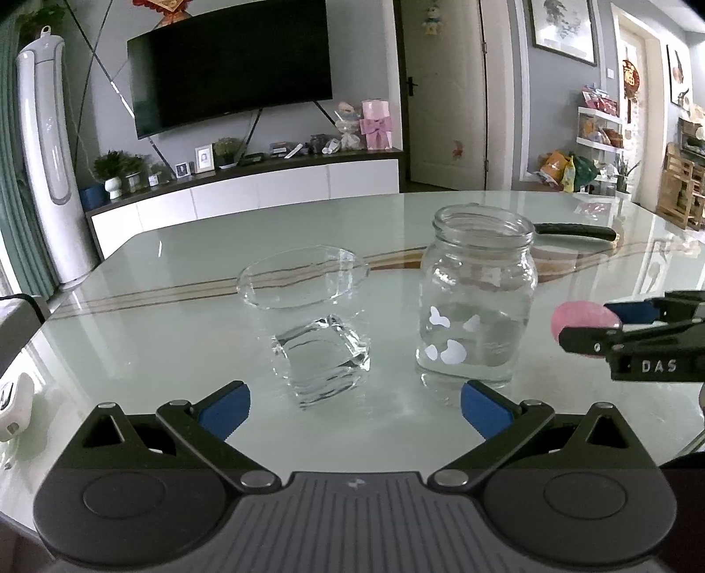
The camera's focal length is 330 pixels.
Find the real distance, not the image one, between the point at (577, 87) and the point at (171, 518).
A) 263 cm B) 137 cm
A
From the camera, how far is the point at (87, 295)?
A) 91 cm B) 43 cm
B
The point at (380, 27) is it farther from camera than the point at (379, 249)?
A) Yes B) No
A
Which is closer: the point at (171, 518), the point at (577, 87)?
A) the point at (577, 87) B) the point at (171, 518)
B
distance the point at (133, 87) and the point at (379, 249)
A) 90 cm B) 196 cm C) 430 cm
B
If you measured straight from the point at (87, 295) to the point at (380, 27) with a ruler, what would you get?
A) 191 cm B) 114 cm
A
